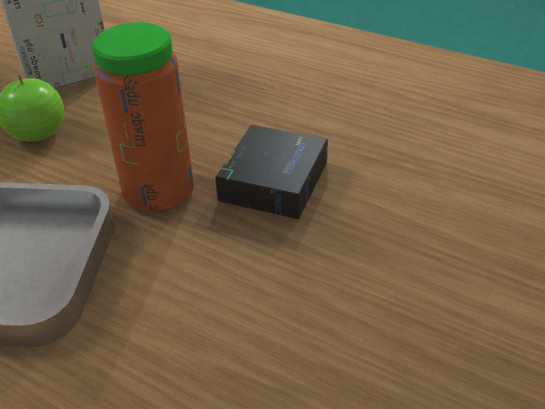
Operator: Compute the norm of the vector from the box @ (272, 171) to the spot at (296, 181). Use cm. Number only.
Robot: 2.4
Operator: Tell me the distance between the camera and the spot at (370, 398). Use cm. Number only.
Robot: 42.1
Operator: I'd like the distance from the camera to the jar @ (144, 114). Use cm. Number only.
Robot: 49.2
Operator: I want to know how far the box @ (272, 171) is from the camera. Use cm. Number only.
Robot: 55.4
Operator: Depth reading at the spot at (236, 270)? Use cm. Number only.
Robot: 50.8
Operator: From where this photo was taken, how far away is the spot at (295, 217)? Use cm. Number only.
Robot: 54.9
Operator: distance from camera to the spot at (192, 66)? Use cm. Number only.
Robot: 74.9
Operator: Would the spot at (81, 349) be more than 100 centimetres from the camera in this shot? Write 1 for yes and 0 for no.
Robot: 0
